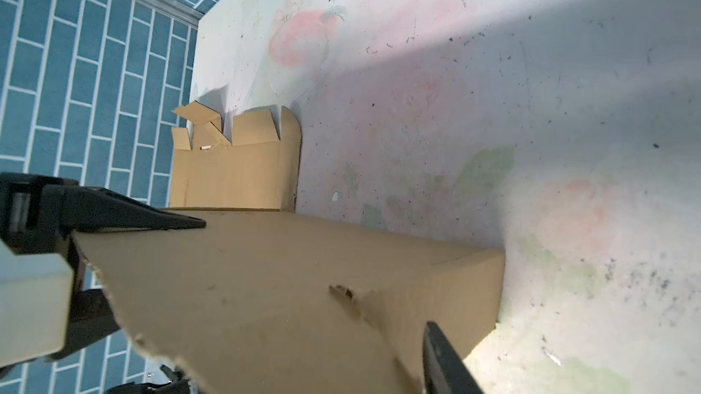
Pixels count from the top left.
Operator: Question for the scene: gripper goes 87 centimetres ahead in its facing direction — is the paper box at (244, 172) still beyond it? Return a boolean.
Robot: False
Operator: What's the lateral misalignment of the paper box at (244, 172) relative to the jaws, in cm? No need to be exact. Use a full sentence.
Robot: The side-to-side move that centers the gripper on the paper box at (244, 172) is 19 centimetres left.
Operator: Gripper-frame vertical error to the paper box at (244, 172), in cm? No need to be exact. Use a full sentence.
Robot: The up/down offset of the paper box at (244, 172) from the tool axis, in the gripper's own frame, is 12 centimetres down.
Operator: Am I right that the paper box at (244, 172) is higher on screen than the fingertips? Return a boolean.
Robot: True.
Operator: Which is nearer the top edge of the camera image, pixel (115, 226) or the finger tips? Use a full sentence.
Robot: Pixel (115, 226) is closer to the top edge than the finger tips.
